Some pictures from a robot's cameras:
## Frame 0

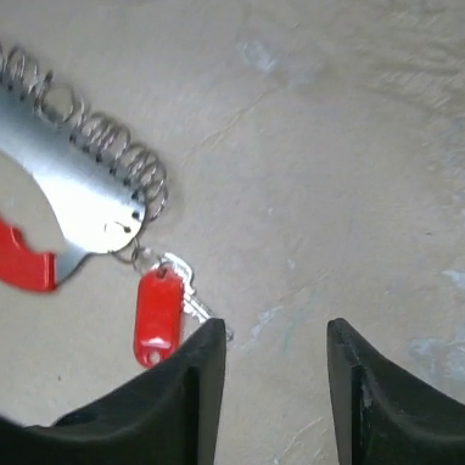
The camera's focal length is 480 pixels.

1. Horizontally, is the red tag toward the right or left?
left
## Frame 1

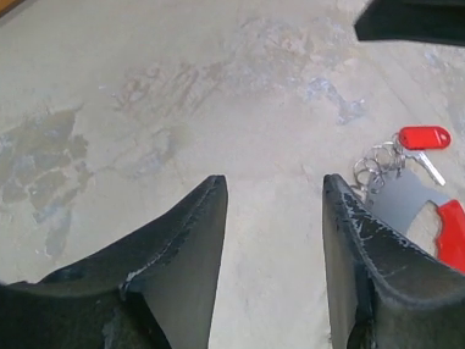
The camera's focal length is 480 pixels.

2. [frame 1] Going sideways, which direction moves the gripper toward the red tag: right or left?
right
